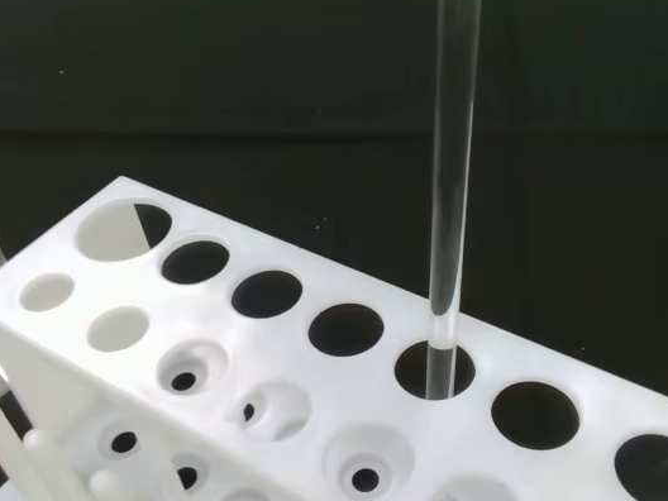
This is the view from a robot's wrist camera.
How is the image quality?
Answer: Fairly clear, slightly soft
Need depth of the white test tube rack seen at (273,375) from the camera.
Answer: approximately 20.9 cm
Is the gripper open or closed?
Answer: Can't tell, gripper not clearly visible
From the camera, how far is the point at (410,349)?
Answer: approximately 21.4 cm
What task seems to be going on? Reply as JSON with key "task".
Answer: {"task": "inserting a clear tube or rod into a hole of a white rack, or removing it"}
